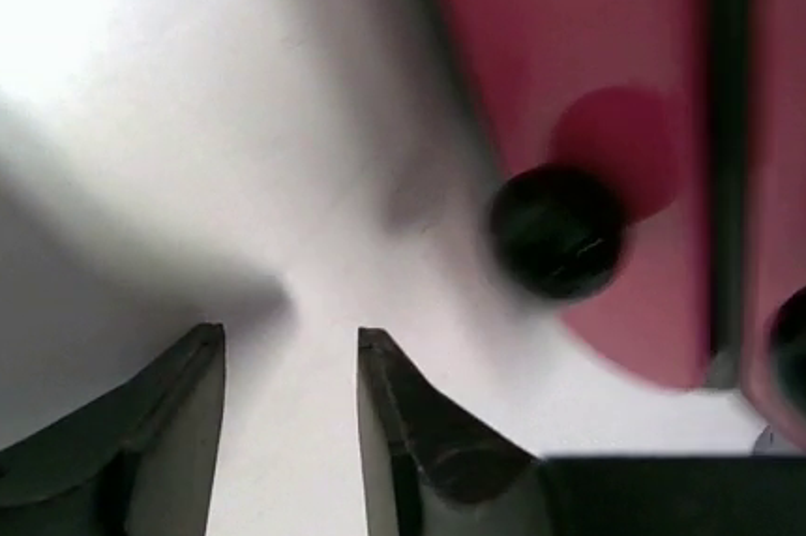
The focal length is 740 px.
**Is the round black knob near x=559, y=223 less than 12 centimetres away from the gripper tips or not? (yes/no)**
yes

